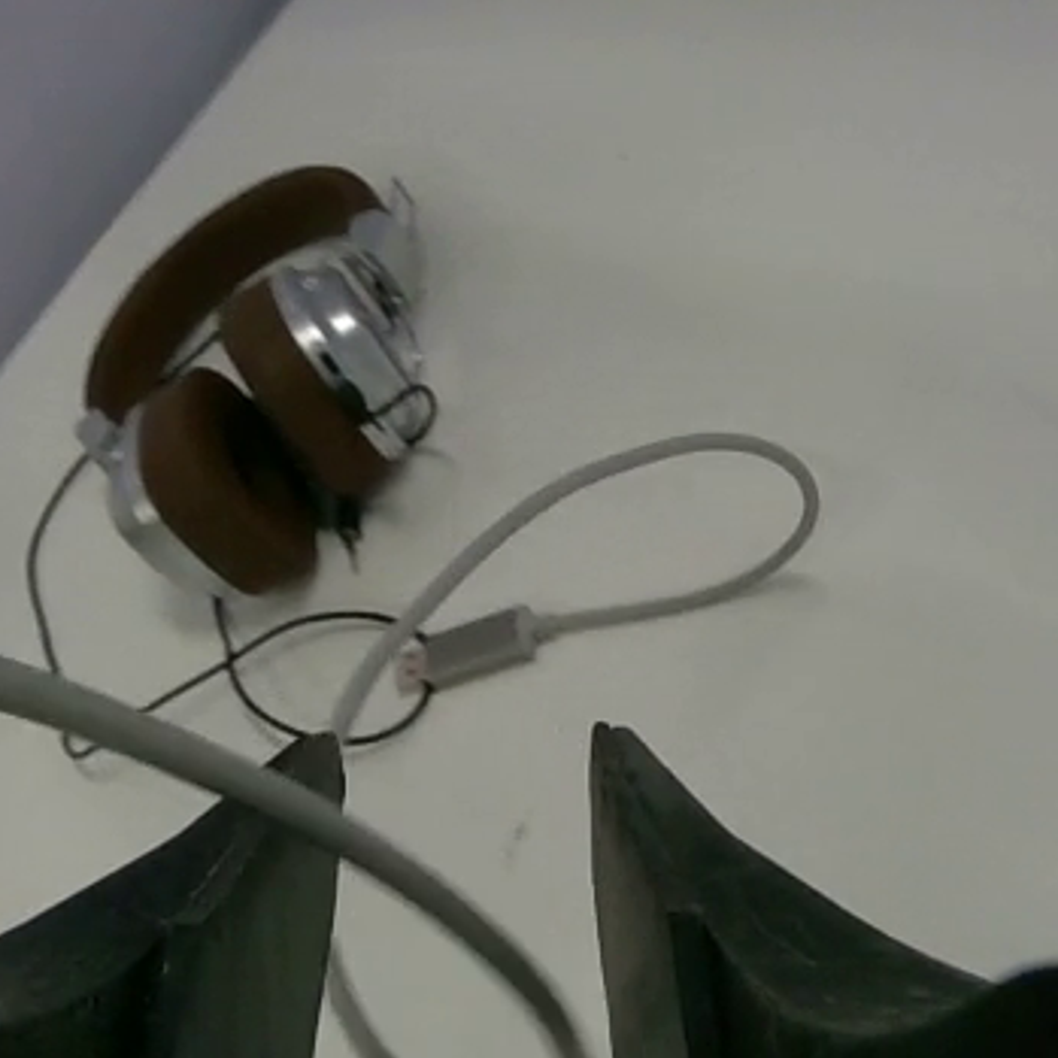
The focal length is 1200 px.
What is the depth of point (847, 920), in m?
0.089
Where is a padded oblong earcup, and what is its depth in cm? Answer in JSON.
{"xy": [219, 483], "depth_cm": 38.5}
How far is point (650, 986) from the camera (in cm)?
9.1
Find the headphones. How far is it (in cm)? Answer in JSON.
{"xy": [295, 277], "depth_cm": 40.4}
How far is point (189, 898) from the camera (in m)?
0.092
